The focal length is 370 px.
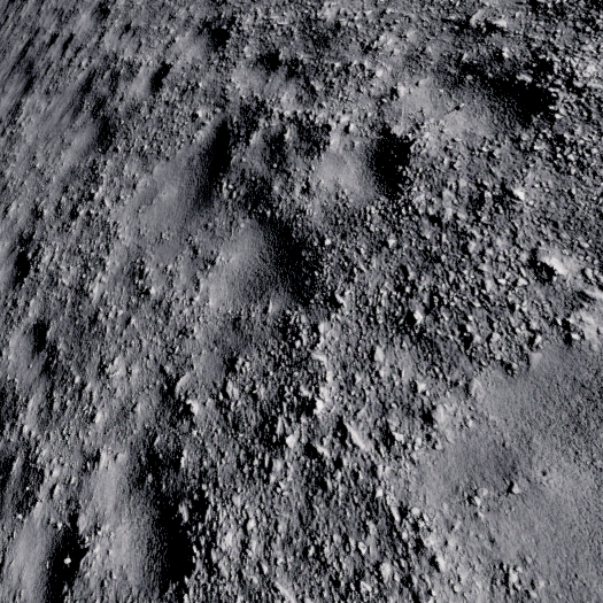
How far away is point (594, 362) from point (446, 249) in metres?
1.04

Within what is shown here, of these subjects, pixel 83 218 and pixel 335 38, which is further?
pixel 83 218

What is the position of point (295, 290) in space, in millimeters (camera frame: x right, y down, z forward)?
(-51, -97, 2944)

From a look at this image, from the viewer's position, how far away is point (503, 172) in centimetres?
261

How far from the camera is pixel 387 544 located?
2.10 meters

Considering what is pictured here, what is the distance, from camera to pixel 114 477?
2.98 meters

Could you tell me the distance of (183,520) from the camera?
103 inches

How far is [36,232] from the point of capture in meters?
4.98

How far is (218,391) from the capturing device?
9.47ft

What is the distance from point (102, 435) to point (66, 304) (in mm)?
1721

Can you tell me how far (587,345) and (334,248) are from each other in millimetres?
1701

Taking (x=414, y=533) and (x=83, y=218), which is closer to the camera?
(x=414, y=533)

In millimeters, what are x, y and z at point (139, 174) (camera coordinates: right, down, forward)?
(-2027, -1596, 4471)

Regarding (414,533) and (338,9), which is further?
(338,9)

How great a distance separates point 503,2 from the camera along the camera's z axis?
317 centimetres

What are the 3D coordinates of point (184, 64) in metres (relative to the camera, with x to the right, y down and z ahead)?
(-1.67, -3.37, 5.04)

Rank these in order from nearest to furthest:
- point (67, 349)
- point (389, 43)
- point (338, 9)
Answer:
point (389, 43)
point (67, 349)
point (338, 9)

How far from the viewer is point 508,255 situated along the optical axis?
2.40 metres

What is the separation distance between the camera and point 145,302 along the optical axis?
3585 millimetres

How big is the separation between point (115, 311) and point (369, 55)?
3.64m

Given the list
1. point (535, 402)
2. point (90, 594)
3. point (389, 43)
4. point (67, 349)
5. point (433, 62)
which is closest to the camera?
point (535, 402)

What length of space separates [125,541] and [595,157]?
13.8 feet

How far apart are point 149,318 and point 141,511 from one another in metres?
1.59
